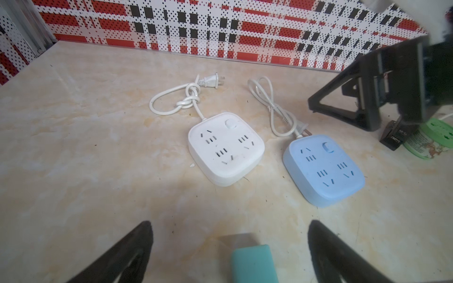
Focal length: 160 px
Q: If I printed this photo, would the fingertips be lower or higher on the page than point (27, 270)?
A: In the photo, the fingertips appear higher than point (27, 270).
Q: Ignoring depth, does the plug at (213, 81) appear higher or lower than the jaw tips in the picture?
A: In the picture, the plug at (213, 81) appears higher than the jaw tips.
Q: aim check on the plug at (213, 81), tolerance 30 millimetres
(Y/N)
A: N
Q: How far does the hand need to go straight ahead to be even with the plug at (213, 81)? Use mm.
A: 295 millimetres more.
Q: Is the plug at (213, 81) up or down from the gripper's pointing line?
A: You'd move up.
